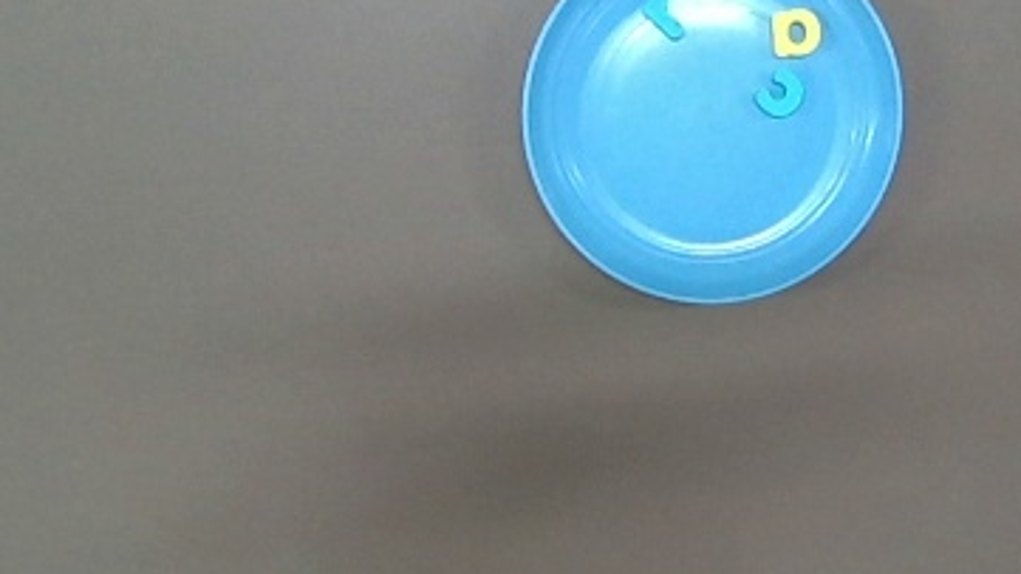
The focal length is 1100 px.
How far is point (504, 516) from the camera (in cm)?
62.7
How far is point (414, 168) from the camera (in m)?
0.592
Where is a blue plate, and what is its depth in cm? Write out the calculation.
Position in the image: (711, 111)
Edge pixels: (524, 113), (900, 113)
Size in pixels = 900 − 524 = 376 px
True size ≈ 19.6 cm
Distance = focal length × true size ÷ size in pixels = 1100 × 19.6 ÷ 376 = 57.3 cm
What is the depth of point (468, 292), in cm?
60.4
